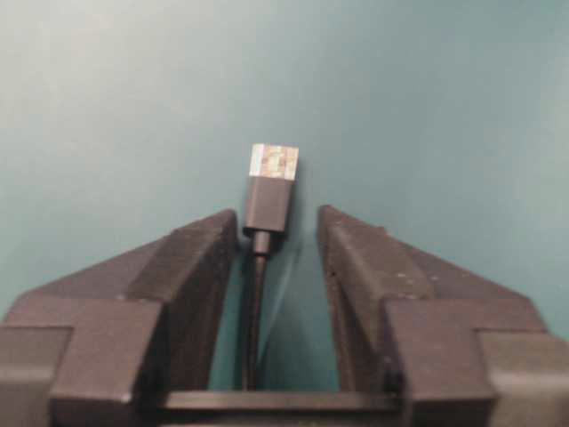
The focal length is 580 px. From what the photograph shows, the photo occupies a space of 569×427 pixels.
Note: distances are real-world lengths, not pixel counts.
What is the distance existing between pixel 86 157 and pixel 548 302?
0.130 m

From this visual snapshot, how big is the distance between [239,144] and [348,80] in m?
0.037

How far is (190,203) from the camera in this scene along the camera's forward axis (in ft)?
0.510

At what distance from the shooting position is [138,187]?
157mm

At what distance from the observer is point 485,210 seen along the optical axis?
158 millimetres

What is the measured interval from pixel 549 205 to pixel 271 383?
0.295 feet

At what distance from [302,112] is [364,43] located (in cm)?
3.0

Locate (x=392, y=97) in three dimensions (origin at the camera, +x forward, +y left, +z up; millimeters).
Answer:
(167, -32, 36)

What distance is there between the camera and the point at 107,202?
0.512 feet

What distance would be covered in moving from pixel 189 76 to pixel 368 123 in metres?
0.053

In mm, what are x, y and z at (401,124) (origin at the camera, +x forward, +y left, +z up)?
(165, -34, 28)

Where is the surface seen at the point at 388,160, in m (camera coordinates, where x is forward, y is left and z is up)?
(0.162, -0.030, 0.017)

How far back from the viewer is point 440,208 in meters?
0.158

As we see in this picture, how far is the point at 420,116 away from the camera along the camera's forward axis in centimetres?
16.6

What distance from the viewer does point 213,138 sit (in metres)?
0.162

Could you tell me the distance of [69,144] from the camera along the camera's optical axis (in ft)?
0.527

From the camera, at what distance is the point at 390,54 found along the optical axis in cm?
17.1

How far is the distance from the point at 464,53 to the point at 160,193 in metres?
0.098
